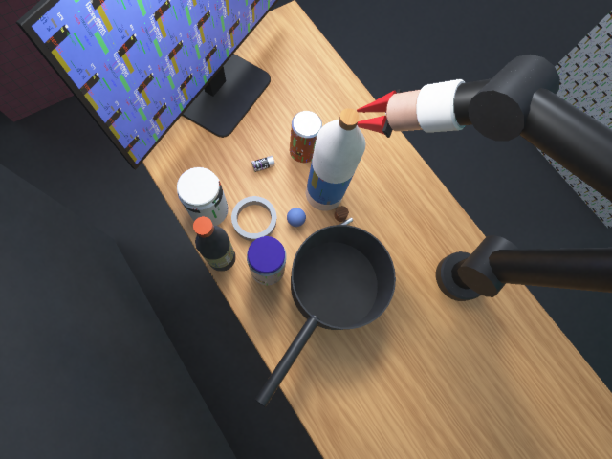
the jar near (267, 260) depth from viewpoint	684 millimeters.
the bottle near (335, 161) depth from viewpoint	644 millimeters.
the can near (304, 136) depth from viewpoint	787 millimeters.
